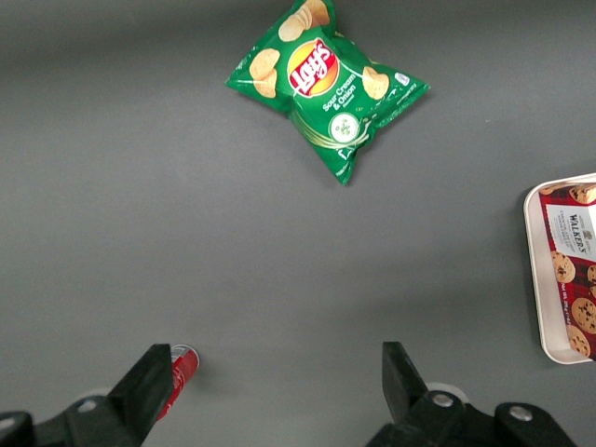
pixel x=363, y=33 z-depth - 49.5 centimeters
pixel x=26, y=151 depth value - 54.1 centimeters
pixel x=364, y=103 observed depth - 46.3 centimeters
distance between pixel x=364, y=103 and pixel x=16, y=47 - 50.9 centimeters
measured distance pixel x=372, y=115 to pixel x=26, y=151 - 51.2 centimeters
